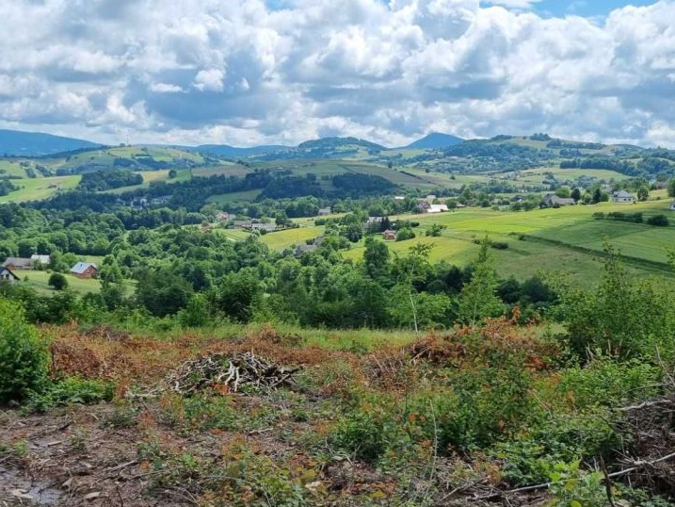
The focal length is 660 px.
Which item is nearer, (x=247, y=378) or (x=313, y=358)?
(x=247, y=378)

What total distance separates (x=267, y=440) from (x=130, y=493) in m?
2.16

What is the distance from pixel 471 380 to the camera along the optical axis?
8.06 meters

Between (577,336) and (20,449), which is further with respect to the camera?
(577,336)

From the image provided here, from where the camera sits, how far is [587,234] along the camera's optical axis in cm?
6543

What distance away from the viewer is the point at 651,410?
24.3 ft

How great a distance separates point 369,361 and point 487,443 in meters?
5.91

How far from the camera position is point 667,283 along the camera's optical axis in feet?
58.5

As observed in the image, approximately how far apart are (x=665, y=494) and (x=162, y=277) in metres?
53.3

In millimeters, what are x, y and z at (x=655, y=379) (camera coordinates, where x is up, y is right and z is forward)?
(-1646, 4054, 8907)

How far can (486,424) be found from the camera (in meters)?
7.62

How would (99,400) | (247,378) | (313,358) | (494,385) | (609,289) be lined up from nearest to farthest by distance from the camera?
(494,385) → (99,400) → (247,378) → (313,358) → (609,289)

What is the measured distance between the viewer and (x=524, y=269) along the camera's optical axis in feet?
174

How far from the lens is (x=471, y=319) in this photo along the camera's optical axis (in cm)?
1586

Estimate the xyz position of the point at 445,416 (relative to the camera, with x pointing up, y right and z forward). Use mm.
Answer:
(-1929, 1256, 7863)

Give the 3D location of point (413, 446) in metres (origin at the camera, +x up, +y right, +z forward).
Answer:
(-2.12, 0.82, 7.25)

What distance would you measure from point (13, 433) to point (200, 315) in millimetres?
15486

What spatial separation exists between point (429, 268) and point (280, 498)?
44.6 feet

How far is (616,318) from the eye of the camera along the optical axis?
15.9 m

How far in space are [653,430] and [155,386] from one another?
6.95m

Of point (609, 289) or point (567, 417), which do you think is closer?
point (567, 417)

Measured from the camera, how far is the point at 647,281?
55.1 feet

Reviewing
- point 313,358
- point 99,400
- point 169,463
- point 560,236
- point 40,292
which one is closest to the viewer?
point 169,463
